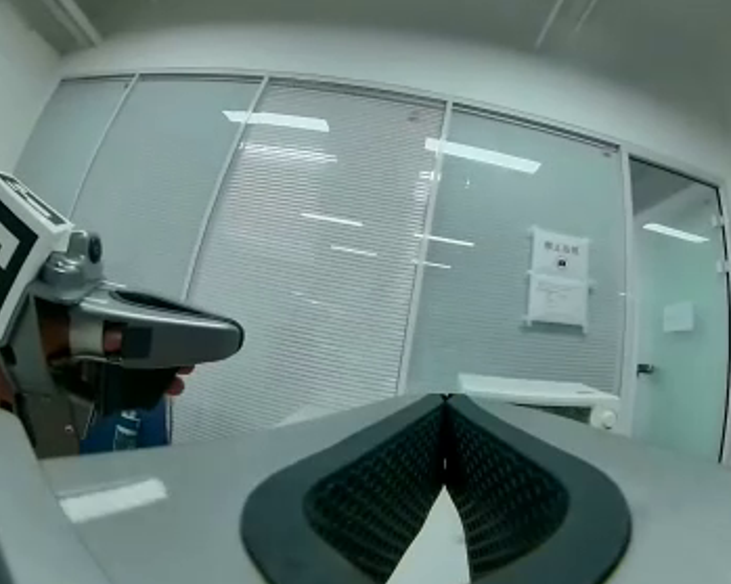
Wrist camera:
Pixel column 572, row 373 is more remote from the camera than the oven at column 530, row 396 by 0.58 metres.
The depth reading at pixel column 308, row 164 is 1.50 metres.
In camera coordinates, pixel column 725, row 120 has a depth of 1.13 metres.
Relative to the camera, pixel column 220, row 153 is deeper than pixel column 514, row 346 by 0.26 metres.
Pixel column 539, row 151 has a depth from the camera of 1.37 metres.
